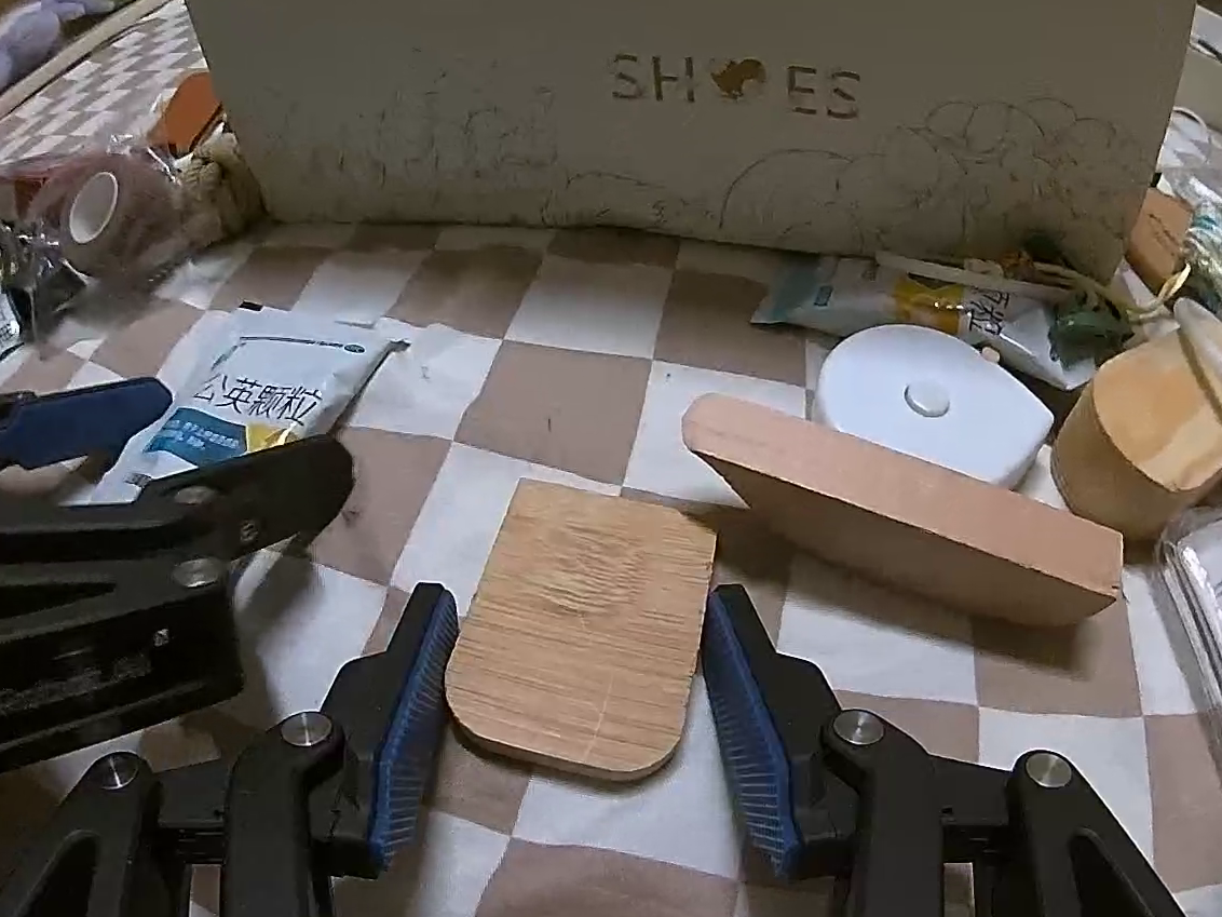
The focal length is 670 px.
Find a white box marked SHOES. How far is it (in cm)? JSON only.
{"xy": [686, 14], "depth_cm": 13.8}
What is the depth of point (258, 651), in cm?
11.8
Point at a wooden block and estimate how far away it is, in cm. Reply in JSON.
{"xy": [901, 522], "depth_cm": 10.5}
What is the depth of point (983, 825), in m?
0.061
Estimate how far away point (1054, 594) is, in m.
0.097
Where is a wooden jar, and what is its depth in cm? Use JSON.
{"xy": [1150, 435], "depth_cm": 10.6}
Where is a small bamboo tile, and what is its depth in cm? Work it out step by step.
Position in the image: (583, 641)
Opposite edges: (467, 608), (698, 657)
Span in pixels = sqrt((698 - 467)^2 + (657 - 608)^2) = 236 px
Real span ≈ 4.1 cm
Depth = focal length * real span / span in pixels = 670 * 4.1 / 236 = 11.6 cm
